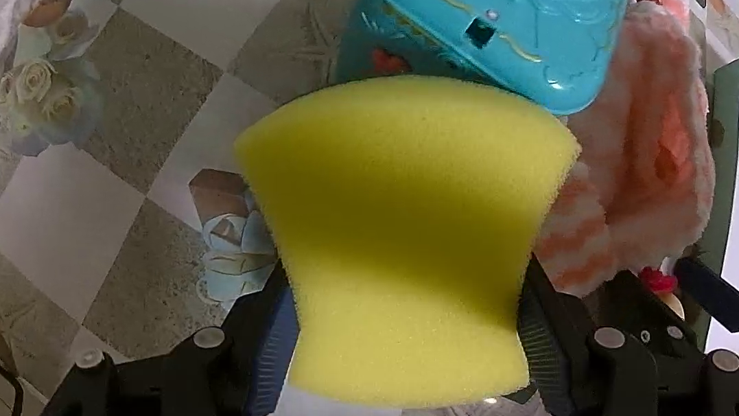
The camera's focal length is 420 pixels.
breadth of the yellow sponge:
2.5 inches
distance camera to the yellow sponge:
3.5 inches
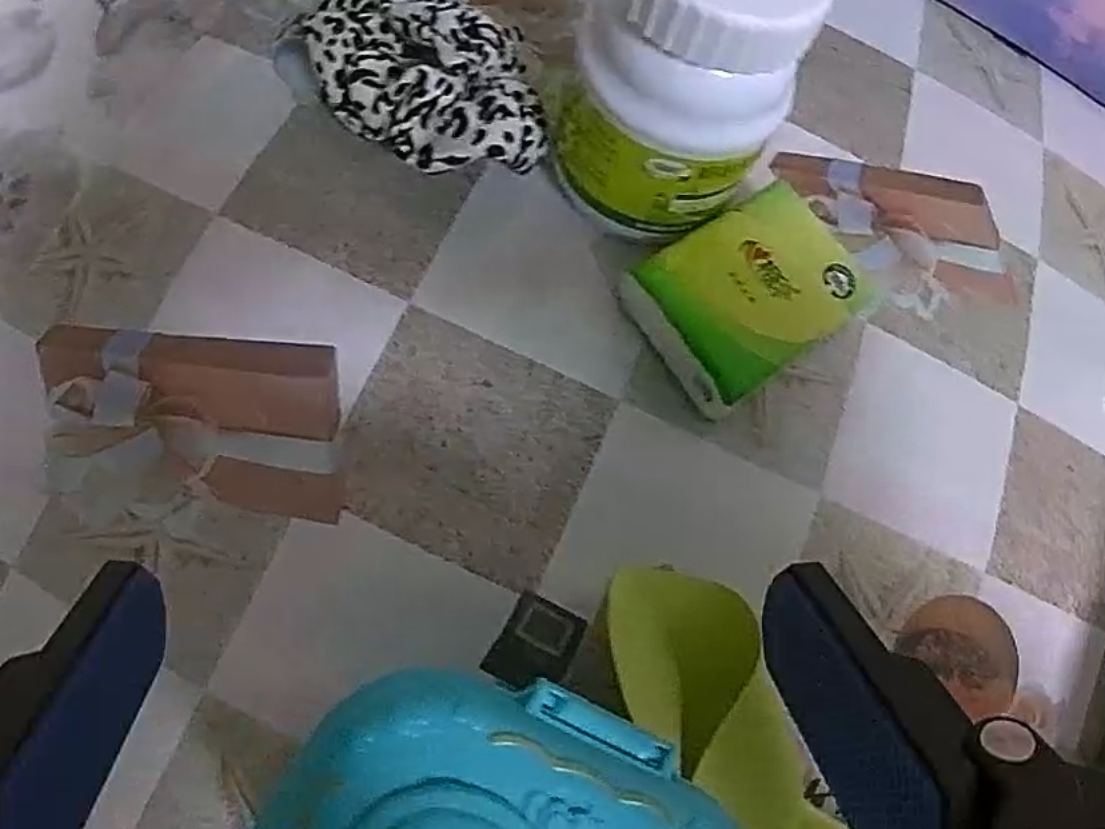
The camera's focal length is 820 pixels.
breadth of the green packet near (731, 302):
1.8 inches
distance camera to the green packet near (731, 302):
8.5 inches
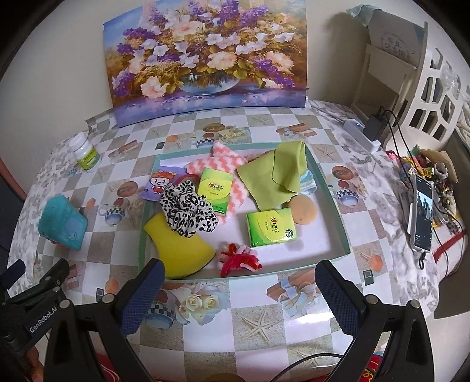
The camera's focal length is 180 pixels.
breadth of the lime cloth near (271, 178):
3.9 inches
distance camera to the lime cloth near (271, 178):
10.2 inches
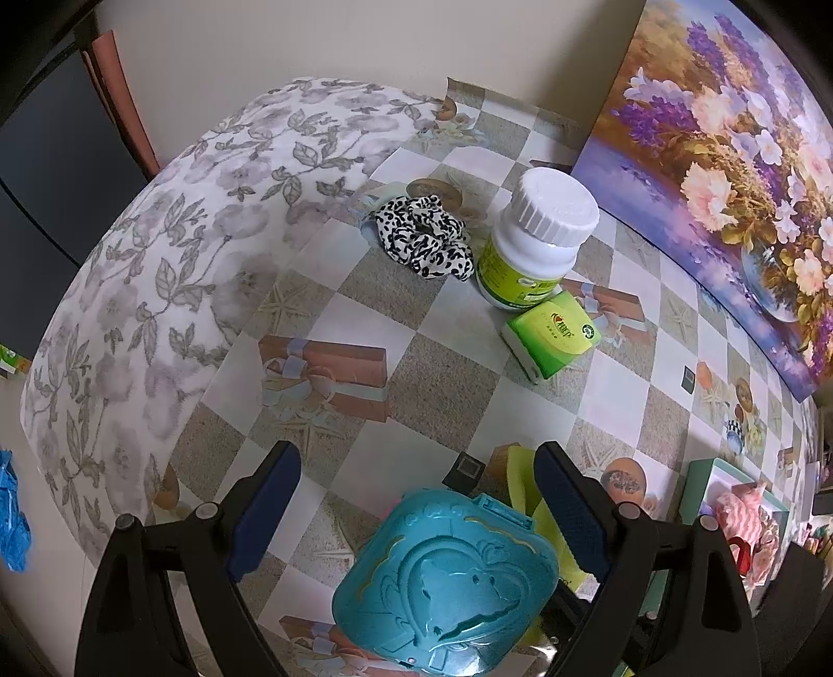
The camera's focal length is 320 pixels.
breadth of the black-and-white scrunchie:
2.4 inches
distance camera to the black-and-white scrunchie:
8.4 inches
